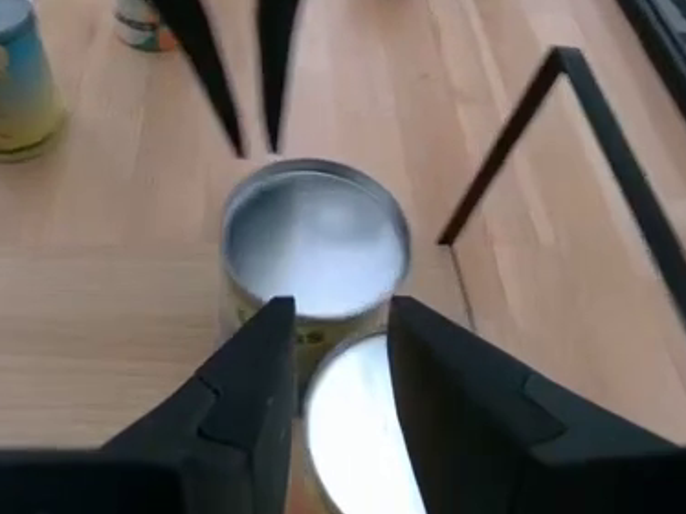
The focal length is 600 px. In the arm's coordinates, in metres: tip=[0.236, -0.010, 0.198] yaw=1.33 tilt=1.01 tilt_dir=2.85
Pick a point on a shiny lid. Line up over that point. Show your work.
Shiny lid: at (358, 458)
Spot straight below the gripper: (307, 442)
Offset right in the picture ~ 0.014 m
Offset up in the picture ~ -0.004 m
Picture right, in the arm's axes = (cos(yaw), sin(yaw)) = (cos(1.33), sin(1.33)) = (0.238, 0.971)
Picture up, in the arm's axes = (-sin(yaw), cos(yaw)) = (-0.971, 0.238)
Move = offset right * picture right + offset up * picture up = 0.014 * (0.238, 0.971) + (-0.004) * (-0.971, 0.238) = (0.007, 0.013) m
Goal = tip + move = (0.236, -0.010) + (0.007, 0.013) = (0.243, 0.003) m
Distance to move = sqrt(0.007**2 + 0.013**2) = 0.015 m
Already lined up (within 0.02 m)? 0.015 < 0.02, so yes
